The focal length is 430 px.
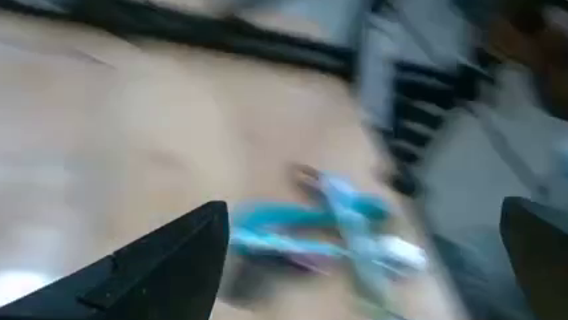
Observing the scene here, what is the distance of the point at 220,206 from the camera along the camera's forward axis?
106 millimetres

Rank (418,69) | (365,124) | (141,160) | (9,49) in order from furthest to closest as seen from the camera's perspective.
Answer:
(418,69)
(365,124)
(9,49)
(141,160)

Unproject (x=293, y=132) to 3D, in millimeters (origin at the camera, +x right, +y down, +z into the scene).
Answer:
(13, -33, 510)

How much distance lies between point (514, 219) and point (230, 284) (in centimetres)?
27.3

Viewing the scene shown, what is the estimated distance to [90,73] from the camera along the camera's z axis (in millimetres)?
480

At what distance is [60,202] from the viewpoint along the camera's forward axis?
353 mm

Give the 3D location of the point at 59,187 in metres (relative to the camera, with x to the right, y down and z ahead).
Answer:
(-0.180, 0.022, 0.362)

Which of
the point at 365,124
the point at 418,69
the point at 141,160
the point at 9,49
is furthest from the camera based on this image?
the point at 418,69

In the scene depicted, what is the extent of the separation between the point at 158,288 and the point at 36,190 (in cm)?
32.9

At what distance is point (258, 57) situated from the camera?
607 mm

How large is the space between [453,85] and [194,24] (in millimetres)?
435

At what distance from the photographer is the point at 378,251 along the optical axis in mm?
400

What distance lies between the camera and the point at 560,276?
80mm

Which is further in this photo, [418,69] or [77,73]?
[418,69]

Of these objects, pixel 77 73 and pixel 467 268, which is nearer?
pixel 467 268

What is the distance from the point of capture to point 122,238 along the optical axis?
346mm

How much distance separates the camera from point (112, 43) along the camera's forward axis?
1.747 ft

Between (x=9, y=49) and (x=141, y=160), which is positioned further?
(x=9, y=49)

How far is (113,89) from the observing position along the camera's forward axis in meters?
0.47

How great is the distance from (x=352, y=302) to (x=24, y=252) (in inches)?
9.66

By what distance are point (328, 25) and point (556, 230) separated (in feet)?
2.35

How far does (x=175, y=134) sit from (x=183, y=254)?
1.238ft

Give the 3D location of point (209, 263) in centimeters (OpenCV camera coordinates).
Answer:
(-1.6, 2.2, 9.6)
